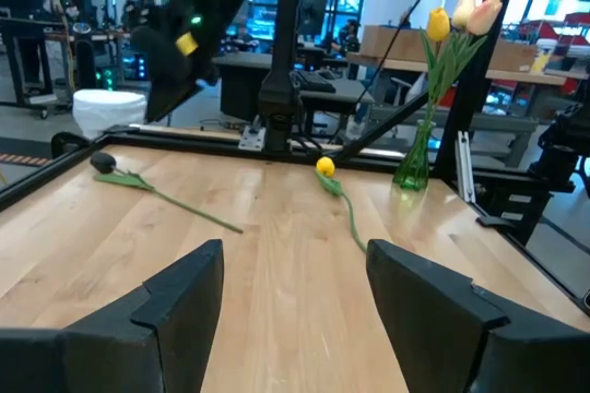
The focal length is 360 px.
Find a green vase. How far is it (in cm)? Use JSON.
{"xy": [410, 178], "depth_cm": 69.6}
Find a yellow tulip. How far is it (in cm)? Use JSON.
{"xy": [439, 22], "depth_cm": 55.3}
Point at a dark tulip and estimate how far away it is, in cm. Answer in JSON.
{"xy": [102, 158], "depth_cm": 62.1}
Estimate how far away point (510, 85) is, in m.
2.793
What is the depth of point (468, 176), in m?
0.694
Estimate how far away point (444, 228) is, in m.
0.558
